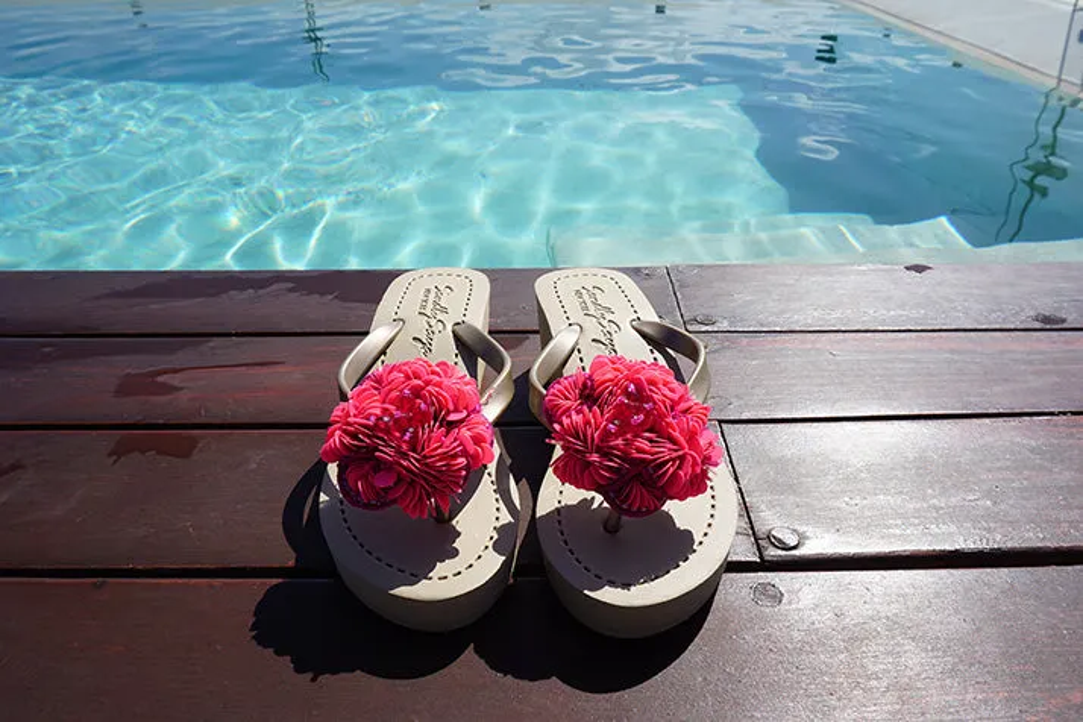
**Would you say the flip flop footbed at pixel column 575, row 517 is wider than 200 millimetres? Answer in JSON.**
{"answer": false}

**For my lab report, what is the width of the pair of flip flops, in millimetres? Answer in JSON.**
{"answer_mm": 204}

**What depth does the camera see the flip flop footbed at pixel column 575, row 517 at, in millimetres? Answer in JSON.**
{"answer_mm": 429}

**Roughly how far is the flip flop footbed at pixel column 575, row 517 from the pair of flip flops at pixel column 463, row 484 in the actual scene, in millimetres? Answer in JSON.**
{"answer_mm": 77}

